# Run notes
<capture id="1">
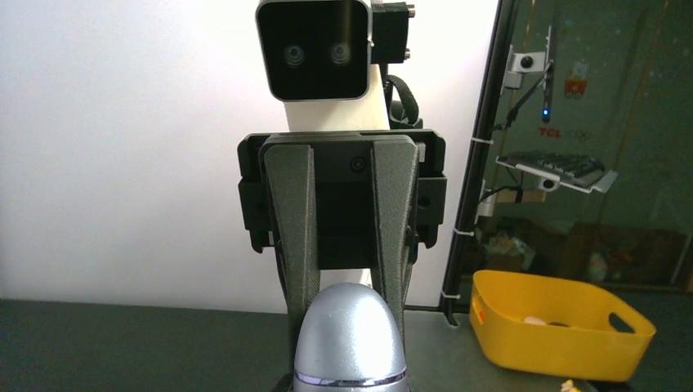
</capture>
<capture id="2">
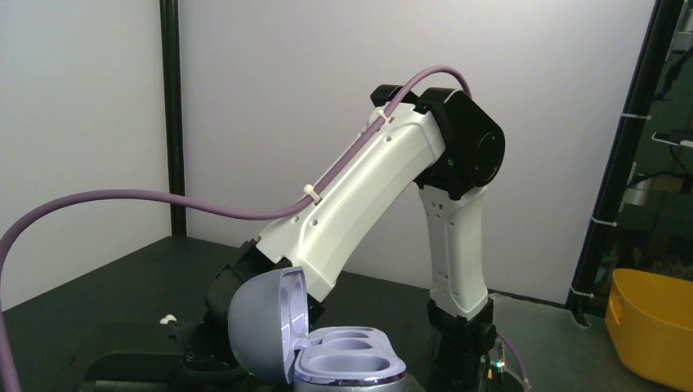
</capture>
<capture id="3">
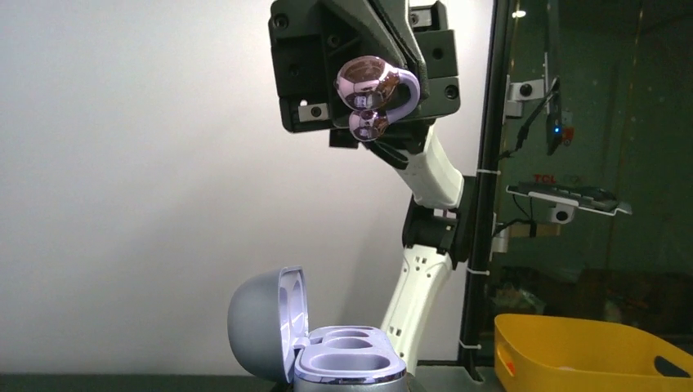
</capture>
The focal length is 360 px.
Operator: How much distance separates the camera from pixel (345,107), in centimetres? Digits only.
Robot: 17.3
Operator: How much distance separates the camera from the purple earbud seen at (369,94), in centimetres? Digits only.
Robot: 10.7
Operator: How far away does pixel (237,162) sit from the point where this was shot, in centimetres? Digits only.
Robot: 68.1
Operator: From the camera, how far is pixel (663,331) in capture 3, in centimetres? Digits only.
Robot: 281.8
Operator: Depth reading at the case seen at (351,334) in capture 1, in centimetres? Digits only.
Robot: 9.8
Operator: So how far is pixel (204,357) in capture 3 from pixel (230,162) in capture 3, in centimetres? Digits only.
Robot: 39.1
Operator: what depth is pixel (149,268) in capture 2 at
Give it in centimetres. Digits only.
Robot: 78.6
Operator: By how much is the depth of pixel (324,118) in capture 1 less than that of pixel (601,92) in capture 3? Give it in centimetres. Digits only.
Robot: 239.7
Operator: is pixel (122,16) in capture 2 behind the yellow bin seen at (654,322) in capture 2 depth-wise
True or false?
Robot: true
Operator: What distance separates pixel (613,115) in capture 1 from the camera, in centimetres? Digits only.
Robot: 261.3
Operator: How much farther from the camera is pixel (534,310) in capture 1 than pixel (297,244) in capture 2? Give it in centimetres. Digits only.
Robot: 56.7
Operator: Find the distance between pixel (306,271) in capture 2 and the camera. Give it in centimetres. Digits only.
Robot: 25.9
